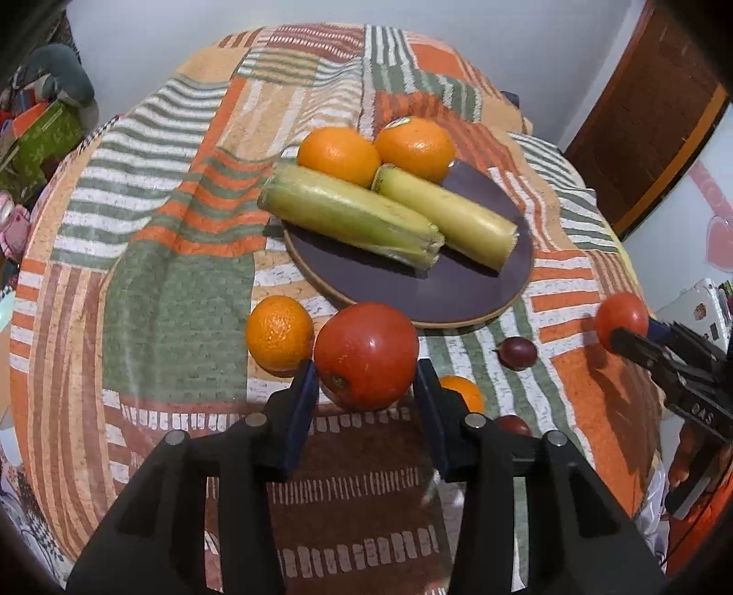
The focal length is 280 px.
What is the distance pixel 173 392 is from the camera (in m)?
0.120

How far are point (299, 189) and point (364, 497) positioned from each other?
0.547ft

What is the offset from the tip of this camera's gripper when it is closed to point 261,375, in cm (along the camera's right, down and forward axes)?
(-5.5, 0.8, 0.6)

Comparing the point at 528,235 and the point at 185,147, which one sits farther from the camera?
the point at 185,147

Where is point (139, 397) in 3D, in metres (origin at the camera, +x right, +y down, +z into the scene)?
(-0.127, 0.057, 0.111)

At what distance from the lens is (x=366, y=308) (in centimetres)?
11.3

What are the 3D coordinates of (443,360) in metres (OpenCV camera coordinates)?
(0.043, 0.037, 0.153)

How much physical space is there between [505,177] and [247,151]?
0.878 ft

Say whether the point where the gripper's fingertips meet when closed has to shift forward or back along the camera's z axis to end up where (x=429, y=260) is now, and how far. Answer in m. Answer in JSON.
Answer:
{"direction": "forward", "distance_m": 0.036}

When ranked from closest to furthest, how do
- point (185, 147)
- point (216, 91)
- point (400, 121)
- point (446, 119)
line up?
1. point (400, 121)
2. point (185, 147)
3. point (216, 91)
4. point (446, 119)

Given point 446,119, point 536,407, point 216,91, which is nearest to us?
point 536,407

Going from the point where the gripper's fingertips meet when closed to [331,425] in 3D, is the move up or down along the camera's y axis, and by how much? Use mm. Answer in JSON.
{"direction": "down", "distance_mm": 31}

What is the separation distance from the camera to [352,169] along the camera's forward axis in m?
0.177

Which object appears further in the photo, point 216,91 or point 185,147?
point 216,91

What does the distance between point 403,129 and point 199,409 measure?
23.6 centimetres

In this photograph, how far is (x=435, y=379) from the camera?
0.330 feet

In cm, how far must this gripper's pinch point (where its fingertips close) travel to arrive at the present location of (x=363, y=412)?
2.6

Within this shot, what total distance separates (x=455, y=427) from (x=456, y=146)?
0.294 meters

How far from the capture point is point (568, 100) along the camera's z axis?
4.024ft

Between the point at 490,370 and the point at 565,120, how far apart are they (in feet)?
7.575

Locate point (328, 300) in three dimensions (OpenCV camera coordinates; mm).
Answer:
(-23, 3, 163)

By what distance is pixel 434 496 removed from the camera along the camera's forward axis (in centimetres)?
11.1

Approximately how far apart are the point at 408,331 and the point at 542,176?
311 millimetres

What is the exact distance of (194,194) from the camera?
178 millimetres

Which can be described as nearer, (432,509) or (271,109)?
(432,509)

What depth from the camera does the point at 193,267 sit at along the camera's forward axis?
162 millimetres

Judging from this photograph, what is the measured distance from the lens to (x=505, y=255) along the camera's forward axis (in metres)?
0.168
